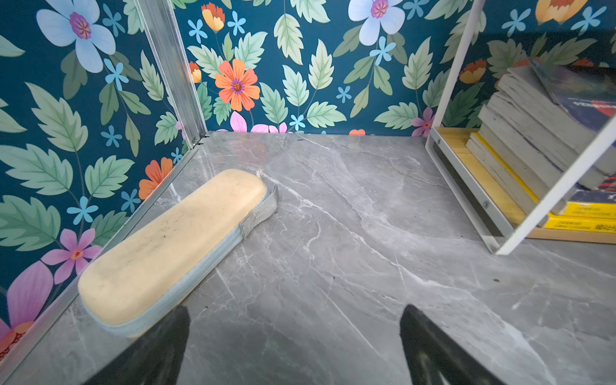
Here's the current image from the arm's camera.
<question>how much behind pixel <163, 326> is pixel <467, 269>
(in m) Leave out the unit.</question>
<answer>0.132</answer>
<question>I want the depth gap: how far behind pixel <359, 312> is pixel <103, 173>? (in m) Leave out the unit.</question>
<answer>0.119</answer>
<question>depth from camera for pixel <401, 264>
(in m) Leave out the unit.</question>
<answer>0.213</answer>
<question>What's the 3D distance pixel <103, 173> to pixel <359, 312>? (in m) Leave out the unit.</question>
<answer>0.365</answer>
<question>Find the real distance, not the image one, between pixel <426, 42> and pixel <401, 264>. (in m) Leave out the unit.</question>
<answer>0.344</answer>
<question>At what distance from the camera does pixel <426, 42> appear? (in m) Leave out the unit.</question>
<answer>0.349</answer>
